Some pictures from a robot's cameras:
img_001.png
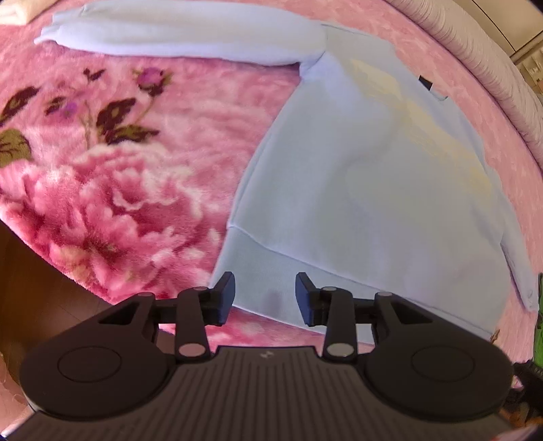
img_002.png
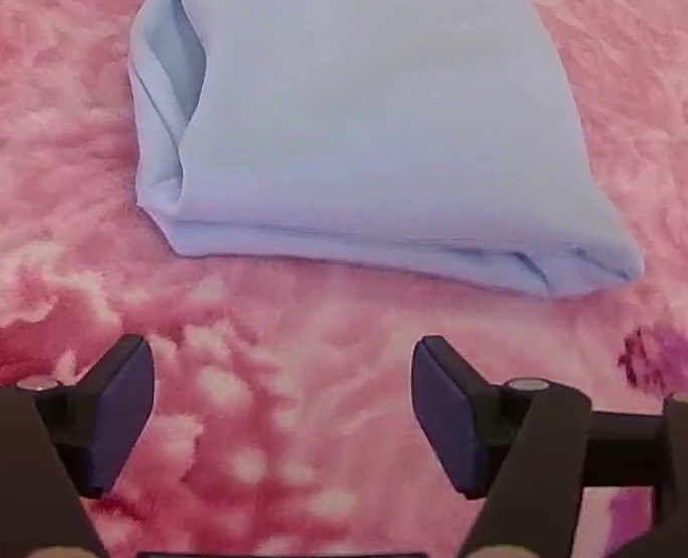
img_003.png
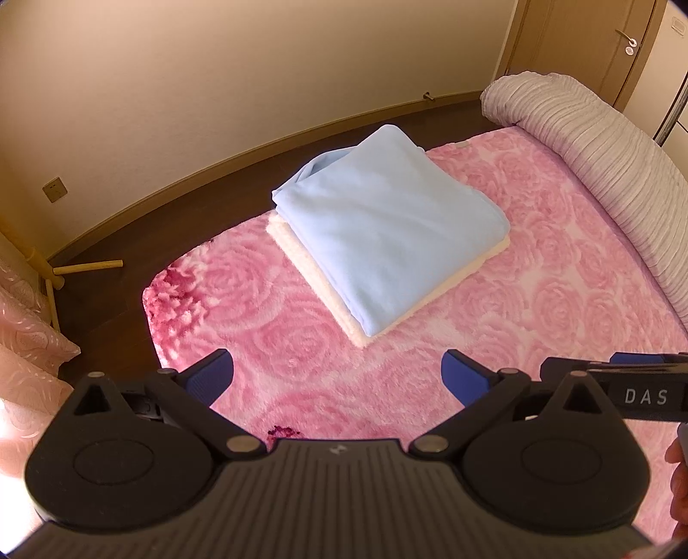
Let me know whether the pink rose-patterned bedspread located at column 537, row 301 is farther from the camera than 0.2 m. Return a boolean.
true
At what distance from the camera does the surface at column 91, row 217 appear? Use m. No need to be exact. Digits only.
1.03
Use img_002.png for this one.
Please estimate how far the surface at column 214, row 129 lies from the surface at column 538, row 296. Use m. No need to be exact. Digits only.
0.16
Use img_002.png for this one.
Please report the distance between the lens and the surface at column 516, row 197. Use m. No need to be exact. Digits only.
0.32
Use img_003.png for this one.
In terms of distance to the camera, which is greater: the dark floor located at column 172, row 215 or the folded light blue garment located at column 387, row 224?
dark floor
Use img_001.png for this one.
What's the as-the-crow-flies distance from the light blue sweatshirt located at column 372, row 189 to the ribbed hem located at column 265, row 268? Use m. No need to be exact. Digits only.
0.14
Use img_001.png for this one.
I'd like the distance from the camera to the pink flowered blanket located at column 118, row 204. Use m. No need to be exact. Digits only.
0.18
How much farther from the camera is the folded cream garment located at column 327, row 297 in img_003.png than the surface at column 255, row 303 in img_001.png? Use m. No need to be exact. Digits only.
0.21
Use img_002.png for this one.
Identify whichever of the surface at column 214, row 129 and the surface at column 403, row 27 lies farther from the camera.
surface at column 403, row 27
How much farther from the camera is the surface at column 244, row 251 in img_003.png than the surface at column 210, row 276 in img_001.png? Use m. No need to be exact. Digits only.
0.27
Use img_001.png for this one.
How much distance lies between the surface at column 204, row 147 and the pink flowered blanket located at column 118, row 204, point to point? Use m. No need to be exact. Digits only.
0.09
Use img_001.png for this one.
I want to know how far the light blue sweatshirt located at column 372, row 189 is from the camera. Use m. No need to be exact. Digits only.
0.25
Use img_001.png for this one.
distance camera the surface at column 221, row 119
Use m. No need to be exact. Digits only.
0.23
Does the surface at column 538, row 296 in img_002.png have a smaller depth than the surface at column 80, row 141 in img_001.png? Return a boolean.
false
